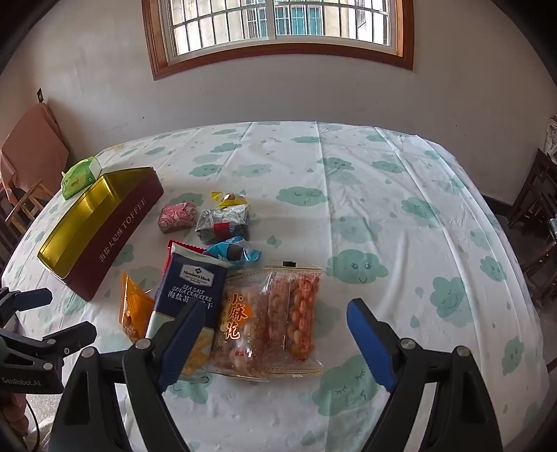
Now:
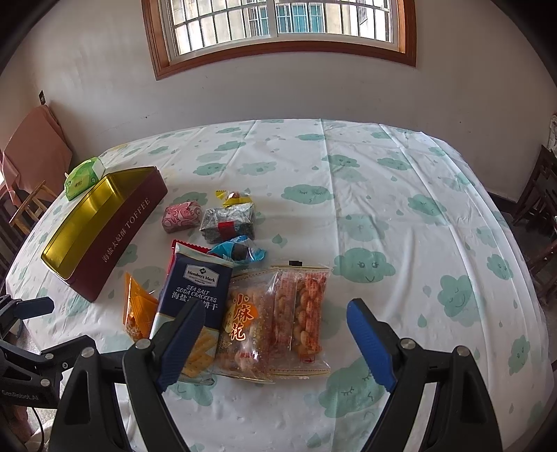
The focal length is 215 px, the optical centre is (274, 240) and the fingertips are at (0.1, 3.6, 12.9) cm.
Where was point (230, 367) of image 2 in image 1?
[225, 365]
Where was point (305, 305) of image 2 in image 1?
[298, 305]
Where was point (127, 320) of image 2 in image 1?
[123, 319]
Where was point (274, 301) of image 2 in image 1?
[268, 300]
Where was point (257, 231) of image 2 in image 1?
[251, 232]
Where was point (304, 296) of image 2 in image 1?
[297, 296]
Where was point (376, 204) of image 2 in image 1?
[369, 206]
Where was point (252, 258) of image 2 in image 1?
[247, 258]
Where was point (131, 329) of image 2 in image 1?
[127, 327]
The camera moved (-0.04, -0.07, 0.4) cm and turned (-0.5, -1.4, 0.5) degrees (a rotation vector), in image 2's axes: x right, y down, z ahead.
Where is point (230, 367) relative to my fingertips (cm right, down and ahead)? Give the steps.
Match in image 1: (225, 365)
Lens distortion: too large to triangulate
Depth ~ 14.0 cm
Right of the camera ~ -3.3 cm
Down from the camera ~ 9.6 cm
From the fingertips = (right, down, depth) - fingertips = (-3.3, 9.6, 14.0) - (0.1, 3.6, 12.9) = (-3.4, 6.0, 1.1) cm
Between the fingers? no
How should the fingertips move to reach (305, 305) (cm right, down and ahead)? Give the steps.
Match in image 1: (298, 305)
Lens distortion: small
Corrected for the turn = (298, 305) rotated by (0.5, 1.4, -0.5) degrees = (304, 303)
Parallax in y = 303 - 305 = -2 px, too small to triangulate
Depth ~ 16.7 cm
Right of the camera ~ 2.5 cm
Down from the camera ~ 5.3 cm
From the fingertips = (right, down, depth) - fingertips = (2.5, 5.3, 16.7) - (0.1, 3.6, 12.9) = (2.4, 1.7, 3.8) cm
Between the fingers? no
